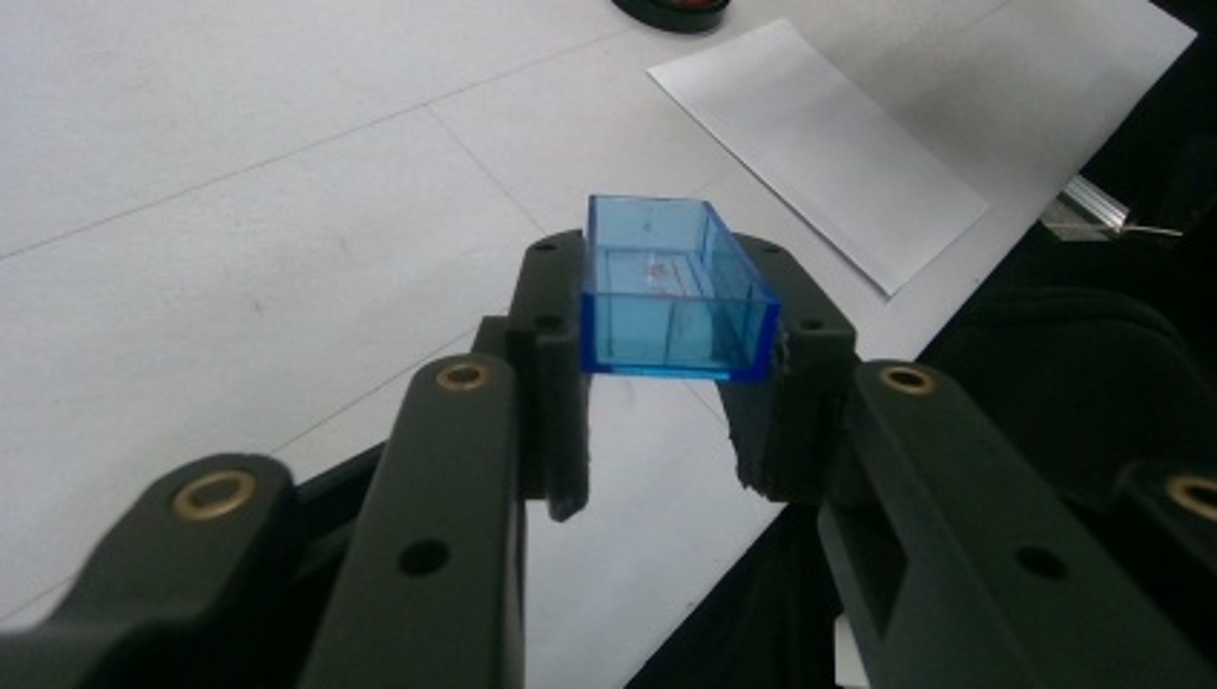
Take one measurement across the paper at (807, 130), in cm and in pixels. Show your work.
True size ≈ 14.7 cm
Edges: (716, 47), (941, 252)
Size in pixels = sqrt((941 - 716)^2 + (252 - 47)^2) = 304 px
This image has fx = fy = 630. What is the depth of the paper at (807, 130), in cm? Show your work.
Depth = focal length * true size / size in pixels = 630 * 14.7 / 304 = 30.5 cm
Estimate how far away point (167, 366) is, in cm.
17.2
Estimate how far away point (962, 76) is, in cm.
36.1
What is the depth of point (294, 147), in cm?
21.8
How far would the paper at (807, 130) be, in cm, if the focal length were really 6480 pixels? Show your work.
Depth = focal length * true size / size in pixels = 6480 * 14.7 / 304 = 313.3 cm
